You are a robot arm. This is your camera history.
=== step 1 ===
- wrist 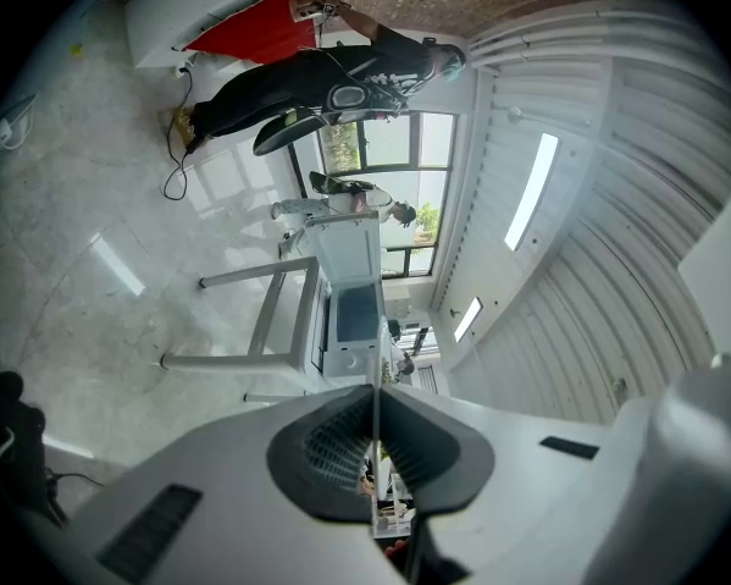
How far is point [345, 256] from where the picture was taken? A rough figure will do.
~593 millimetres

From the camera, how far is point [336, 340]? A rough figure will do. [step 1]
~589 millimetres

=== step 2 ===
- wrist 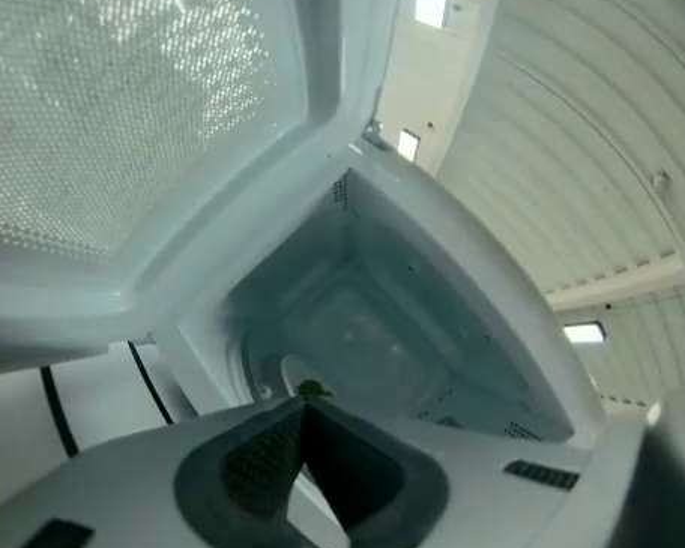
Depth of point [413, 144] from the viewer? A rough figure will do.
~1636 millimetres

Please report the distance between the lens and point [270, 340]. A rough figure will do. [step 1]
~562 millimetres

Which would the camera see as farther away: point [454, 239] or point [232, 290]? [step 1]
point [454, 239]

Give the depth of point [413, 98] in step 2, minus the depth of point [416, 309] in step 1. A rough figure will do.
-2707 millimetres

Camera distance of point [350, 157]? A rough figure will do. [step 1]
~2166 millimetres

